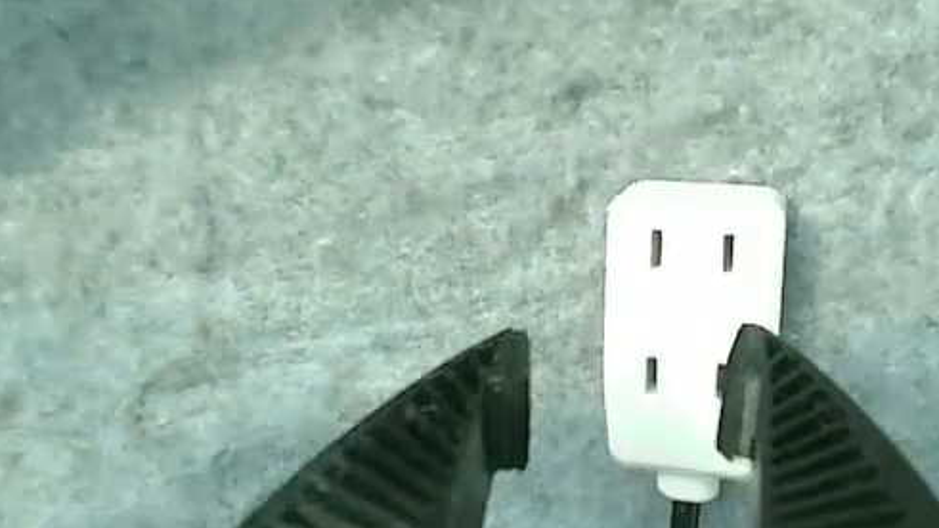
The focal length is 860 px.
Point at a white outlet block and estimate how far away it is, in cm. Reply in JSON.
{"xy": [693, 289], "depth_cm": 14.5}
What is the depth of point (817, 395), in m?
0.112
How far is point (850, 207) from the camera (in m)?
0.160
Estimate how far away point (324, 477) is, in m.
0.092
